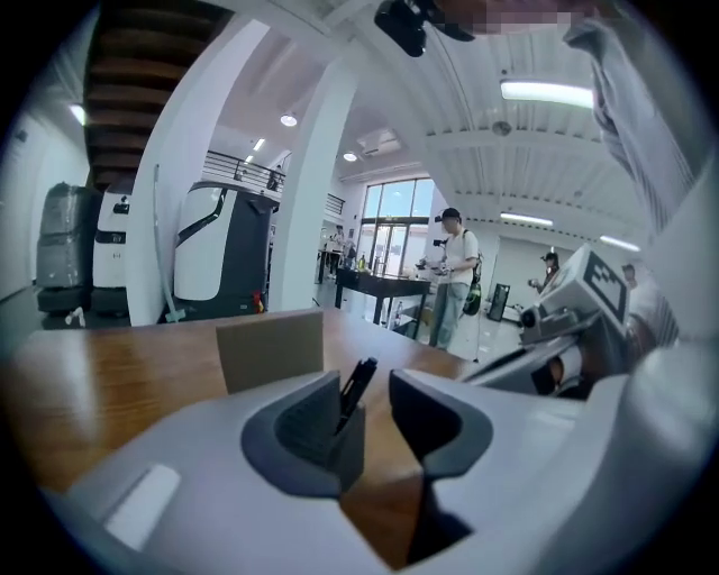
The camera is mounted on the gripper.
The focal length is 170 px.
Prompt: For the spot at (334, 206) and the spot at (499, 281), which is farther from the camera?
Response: spot at (334, 206)

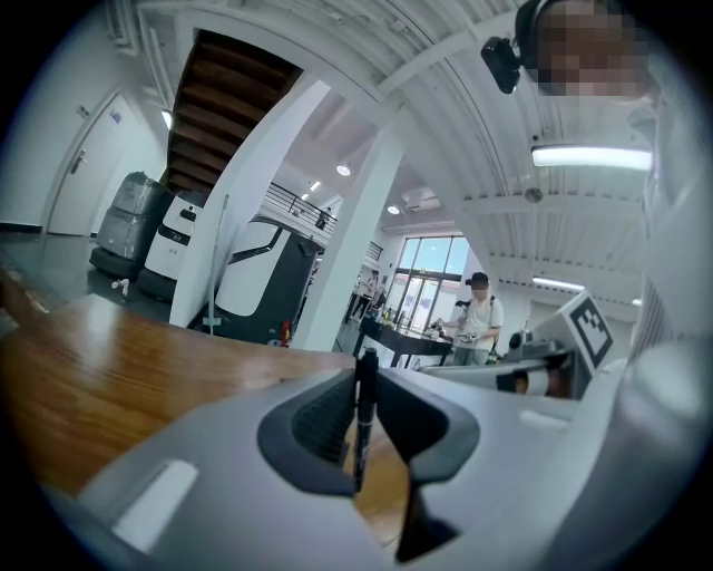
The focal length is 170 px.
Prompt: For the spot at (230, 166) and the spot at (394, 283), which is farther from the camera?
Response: spot at (394, 283)

